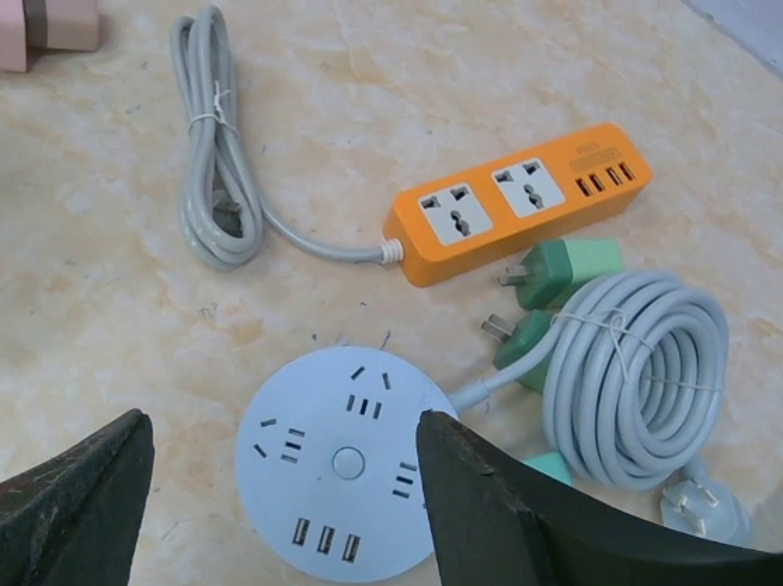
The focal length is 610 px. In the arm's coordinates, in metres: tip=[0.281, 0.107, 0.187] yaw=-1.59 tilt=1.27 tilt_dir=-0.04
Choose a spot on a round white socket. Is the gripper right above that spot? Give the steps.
Round white socket: at (331, 494)
Going straight down, the gripper lands at: (272, 506)
Error right in the picture ≈ 0.027 m
Error up in the picture ≈ 0.005 m
Picture right, in the arm's axes = (cos(yaw), sin(yaw)) = (cos(-1.59), sin(-1.59)) = (-0.019, -1.000)
Picture up, in the arm's axes = (-sin(yaw), cos(yaw)) = (1.000, -0.019)
Move = error right × picture right + error up × picture up = 0.027 × (-0.019, -1.000) + 0.005 × (1.000, -0.019) = (0.004, -0.027) m
Target = tip + move = (0.281, 0.107) + (0.004, -0.027) = (0.285, 0.080) m
Length of the move = √(0.004² + (-0.027)²) = 0.027 m
Lined up (within 0.02 m)? 0.027 ≥ 0.02, so no
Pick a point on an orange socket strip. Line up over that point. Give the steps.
Orange socket strip: at (508, 203)
Going straight down, the gripper lands at: (272, 506)
Error right in the picture ≈ 0.131 m
Error up in the picture ≈ 0.169 m
Picture right, in the arm's axes = (cos(yaw), sin(yaw)) = (cos(-1.59), sin(-1.59)) = (-0.019, -1.000)
Picture up, in the arm's axes = (-sin(yaw), cos(yaw)) = (1.000, -0.019)
Move = error right × picture right + error up × picture up = 0.131 × (-0.019, -1.000) + 0.169 × (1.000, -0.019) = (0.167, -0.134) m
Target = tip + move = (0.281, 0.107) + (0.167, -0.134) = (0.448, -0.027) m
Length of the move = √(0.167² + (-0.134)²) = 0.214 m
Lined up before moving (within 0.02 m)? 0.214 ≥ 0.02, so no
